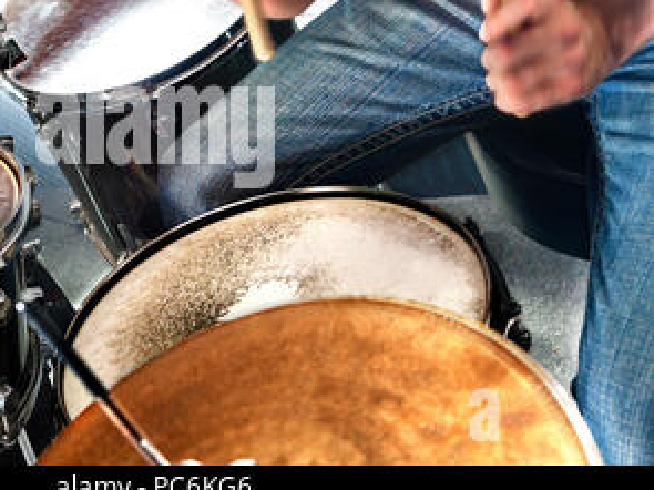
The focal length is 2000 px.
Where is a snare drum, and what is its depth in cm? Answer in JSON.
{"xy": [280, 273], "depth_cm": 165.4}
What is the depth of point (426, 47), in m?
1.839
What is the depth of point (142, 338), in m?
1.627
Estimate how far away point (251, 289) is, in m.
1.650
